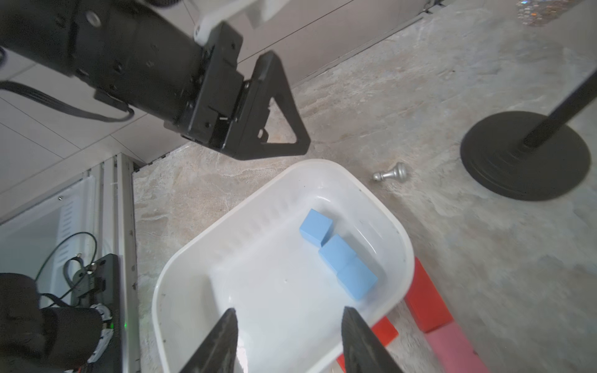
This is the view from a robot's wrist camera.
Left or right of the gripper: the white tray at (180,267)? Going by the photo, left.
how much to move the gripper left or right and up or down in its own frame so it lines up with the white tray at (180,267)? The gripper should go 12.7 centimeters to the left and 8.7 centimeters down.
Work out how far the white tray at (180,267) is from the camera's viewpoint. Around 24.2 centimeters.
